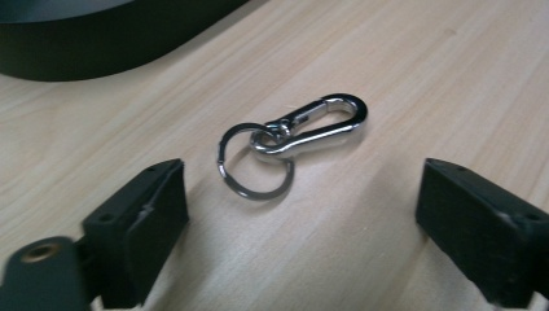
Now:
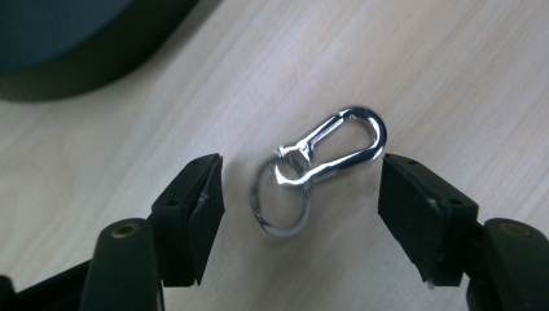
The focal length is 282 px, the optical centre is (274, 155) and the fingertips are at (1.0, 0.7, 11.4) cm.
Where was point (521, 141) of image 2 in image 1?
[505, 139]
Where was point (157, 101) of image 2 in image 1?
[156, 87]
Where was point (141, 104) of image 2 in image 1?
[142, 88]
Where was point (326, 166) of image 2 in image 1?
[305, 138]
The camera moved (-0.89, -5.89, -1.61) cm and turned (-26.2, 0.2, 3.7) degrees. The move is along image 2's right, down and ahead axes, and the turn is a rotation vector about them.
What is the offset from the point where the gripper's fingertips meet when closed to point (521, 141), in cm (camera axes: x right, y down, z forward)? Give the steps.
In image 1: (505, 139)
Lens distortion: small
Without the rotation = (505, 139) rotated by (26.2, -0.2, -3.7) degrees = (534, -23)
Shift in y = -23 - 141 = -164 px
Pixels from centre = -23 - 155 = -178 px
Depth = (focal length * move down - pixels from centre * move ahead) / shift = (282 * (-5.89) - (-178) * (-1.61)) / (-164) = (-1660.98 - 286.58) / (-164) = -1947.56 / (-164) = 11.9 cm
Right of the camera = (x - centre x) * depth / focal length = (521 - 274) * 11.9 / 282 = 10.4 cm
Down from the camera = (y - centre y) * depth / focal length = (141 - 155) * 11.9 / 282 = -0.6 cm
From the fingertips = (right, down, depth) - fingertips = (10.4, -0.6, 11.9) - (1.0, 0.7, 11.4) = (9.4, -1.3, 0.5) cm
Between the fingers? no
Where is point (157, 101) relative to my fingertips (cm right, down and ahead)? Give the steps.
In image 1: (156, 87)
Lens distortion: small
Without the rotation = (156, 87) rotated by (26.2, -0.2, -3.7) degrees = (114, -69)
Shift in y = -69 - 101 = -170 px
Pixels from centre = -69 - 155 = -224 px
Depth = (focal length * move down - pixels from centre * move ahead) / shift = (282 * (-5.89) - (-224) * (-1.61)) / (-170) = (-1660.98 - 360.64) / (-170) = -2021.62 / (-170) = 11.9 cm
Right of the camera = (x - centre x) * depth / focal length = (157 - 274) * 11.9 / 282 = -4.9 cm
Down from the camera = (y - centre y) * depth / focal length = (101 - 155) * 11.9 / 282 = -2.3 cm
From the fingertips = (right, down, depth) - fingertips = (-4.9, -2.3, 11.9) - (1.0, 0.7, 11.4) = (-5.9, -3.0, 0.5) cm
Between the fingers? no
